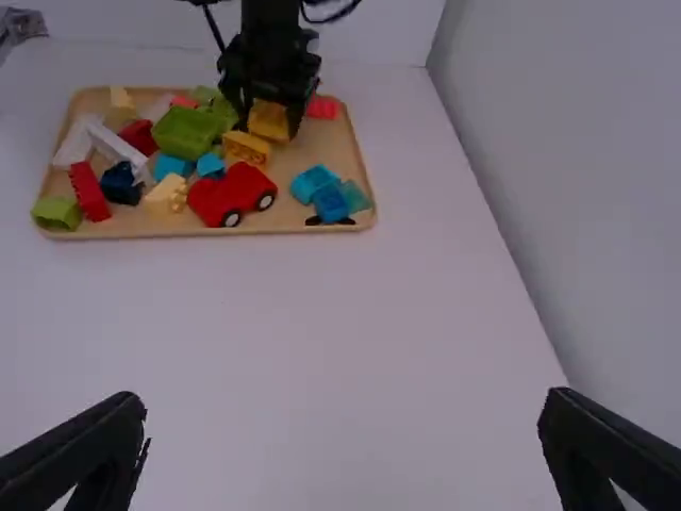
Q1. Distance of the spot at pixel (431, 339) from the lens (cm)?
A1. About 43.7 centimetres

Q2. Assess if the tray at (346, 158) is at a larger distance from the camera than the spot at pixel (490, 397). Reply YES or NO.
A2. YES

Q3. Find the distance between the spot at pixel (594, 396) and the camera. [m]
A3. About 0.433 metres

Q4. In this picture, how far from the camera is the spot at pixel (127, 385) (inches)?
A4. About 14.2 inches

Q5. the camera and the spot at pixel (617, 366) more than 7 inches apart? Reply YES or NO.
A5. YES

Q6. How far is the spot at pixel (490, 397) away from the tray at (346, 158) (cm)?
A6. About 35.4 centimetres

